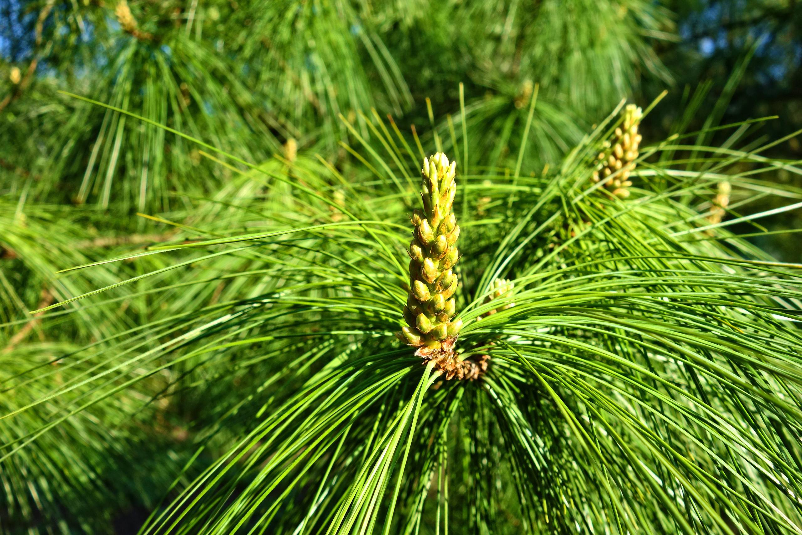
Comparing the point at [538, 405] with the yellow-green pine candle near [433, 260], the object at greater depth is the point at [538, 405].
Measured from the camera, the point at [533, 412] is 307 millimeters away.
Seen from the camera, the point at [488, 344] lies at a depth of 282 millimeters.
